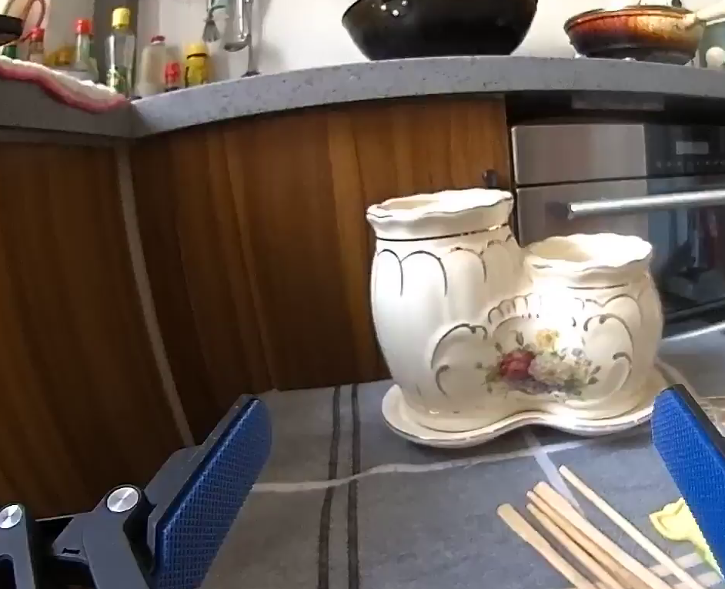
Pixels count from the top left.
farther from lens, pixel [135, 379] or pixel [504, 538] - pixel [135, 379]
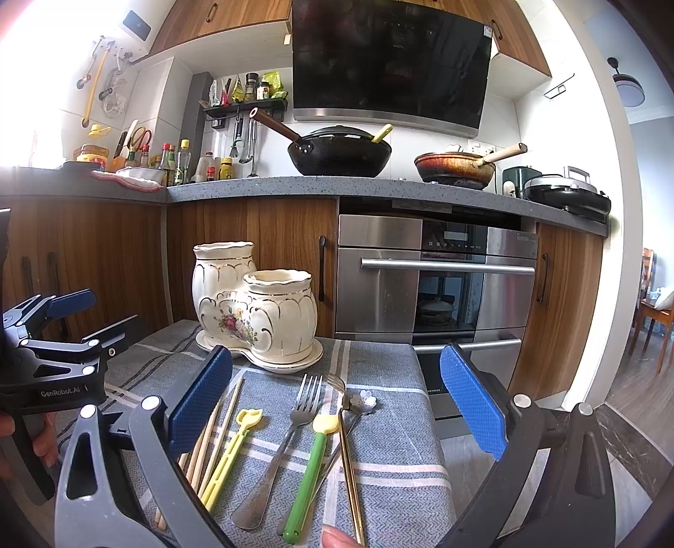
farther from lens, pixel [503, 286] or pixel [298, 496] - pixel [503, 286]
